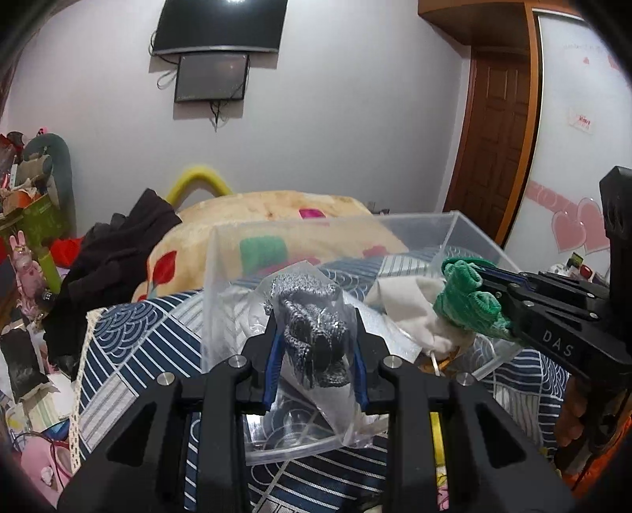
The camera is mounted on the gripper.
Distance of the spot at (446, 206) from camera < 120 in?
yes
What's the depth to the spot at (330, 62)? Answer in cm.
115.8 cm
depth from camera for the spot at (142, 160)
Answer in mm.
1054 mm
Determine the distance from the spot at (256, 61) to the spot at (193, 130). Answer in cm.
53.3 cm
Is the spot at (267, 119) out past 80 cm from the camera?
yes
